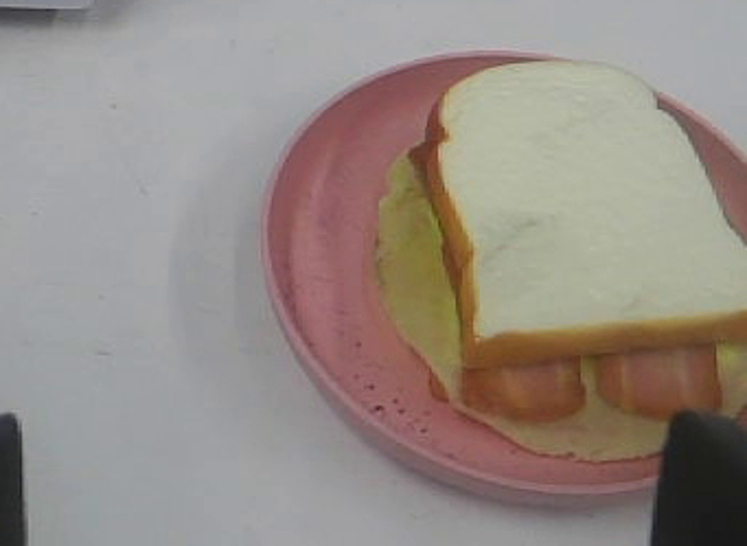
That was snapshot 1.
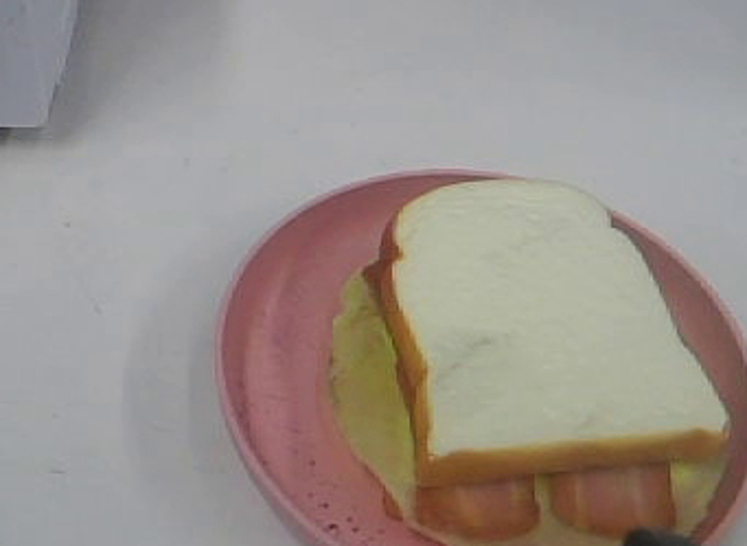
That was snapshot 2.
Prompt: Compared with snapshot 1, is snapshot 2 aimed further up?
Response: yes

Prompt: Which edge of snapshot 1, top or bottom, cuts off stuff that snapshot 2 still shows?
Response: top

